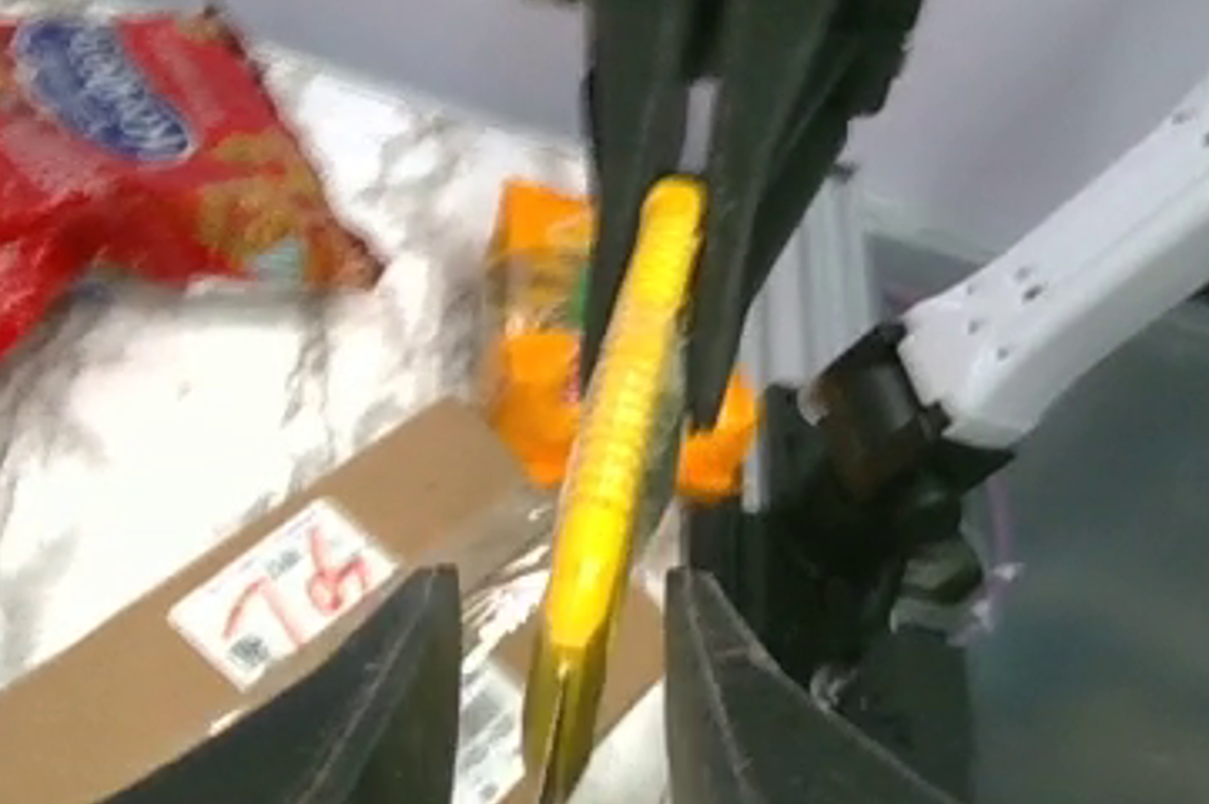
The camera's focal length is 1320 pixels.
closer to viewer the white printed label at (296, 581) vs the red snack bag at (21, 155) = The white printed label
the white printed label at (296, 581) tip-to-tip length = 3 inches
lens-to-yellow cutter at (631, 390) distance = 7 inches
